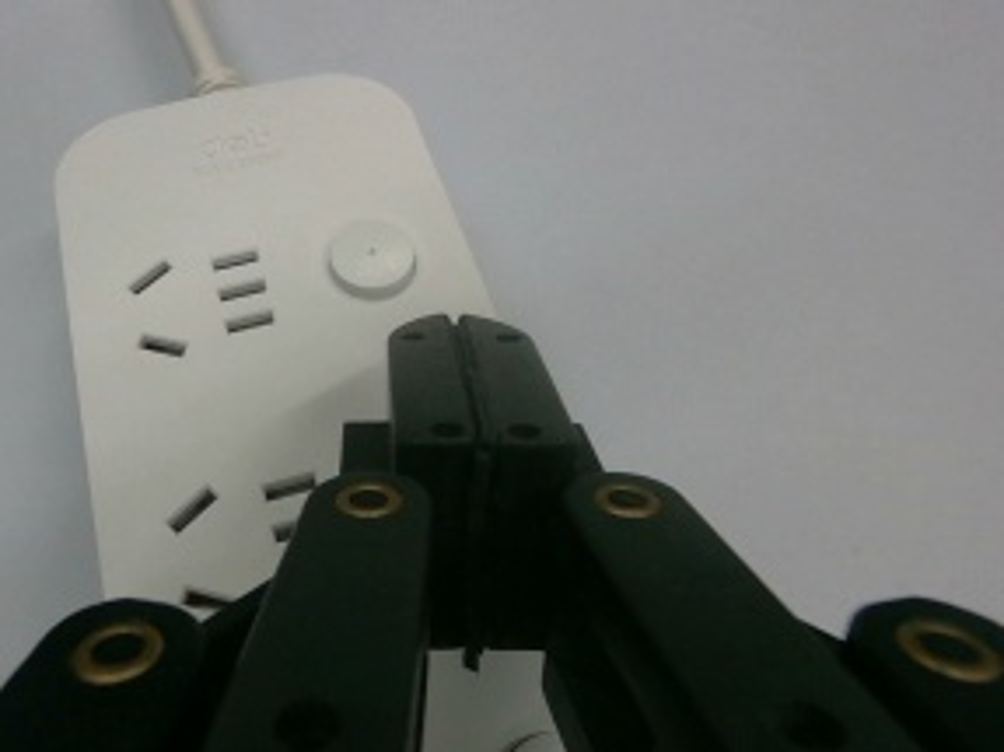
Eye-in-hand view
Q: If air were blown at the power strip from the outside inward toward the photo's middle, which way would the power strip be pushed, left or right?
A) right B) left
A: A
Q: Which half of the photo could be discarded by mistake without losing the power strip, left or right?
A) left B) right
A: B
